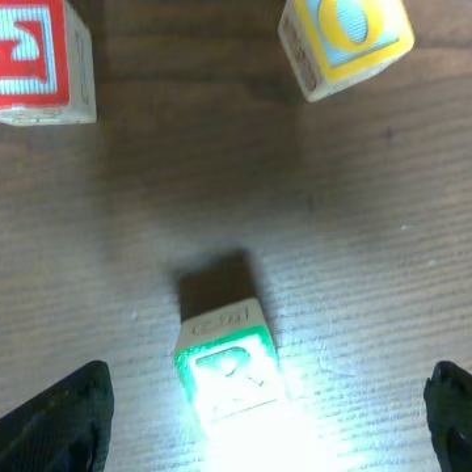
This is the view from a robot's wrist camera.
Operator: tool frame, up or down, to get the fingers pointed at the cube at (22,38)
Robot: up
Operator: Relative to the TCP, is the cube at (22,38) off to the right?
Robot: nope
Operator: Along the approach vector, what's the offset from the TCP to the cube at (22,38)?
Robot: 0.055 metres
